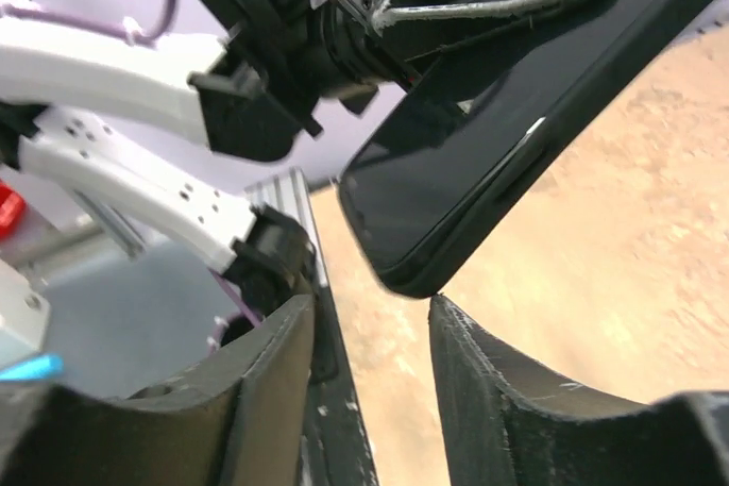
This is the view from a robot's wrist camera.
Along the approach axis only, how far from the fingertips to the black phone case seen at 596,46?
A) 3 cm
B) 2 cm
A
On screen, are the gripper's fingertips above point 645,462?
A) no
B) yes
B
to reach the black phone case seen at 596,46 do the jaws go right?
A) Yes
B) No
A
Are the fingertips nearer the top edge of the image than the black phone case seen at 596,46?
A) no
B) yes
A
